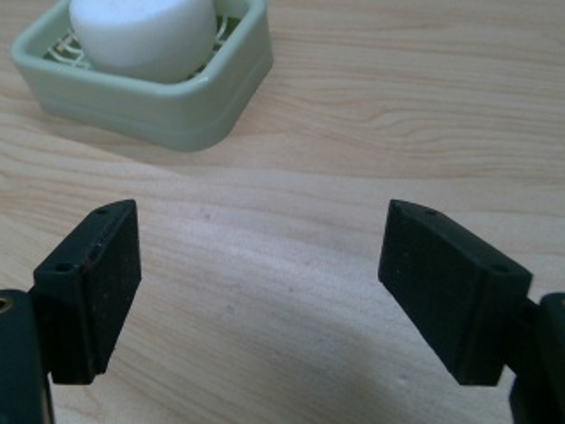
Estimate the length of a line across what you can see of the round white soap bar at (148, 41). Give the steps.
Real span ≈ 5.8 cm
Edge pixels: (80, 41), (212, 41)
Span in the image = 212 - 80 = 132 px
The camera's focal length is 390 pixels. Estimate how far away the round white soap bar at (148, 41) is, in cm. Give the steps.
Distance = focal length · real span / span in the image = 390 · 5.8 / 132 = 17.1 cm
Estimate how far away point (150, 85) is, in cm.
16.1
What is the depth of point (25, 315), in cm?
6.2
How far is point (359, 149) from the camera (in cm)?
16.7
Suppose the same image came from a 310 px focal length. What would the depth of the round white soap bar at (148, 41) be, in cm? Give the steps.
Distance = focal length · real span / span in the image = 310 · 5.8 / 132 = 13.6 cm
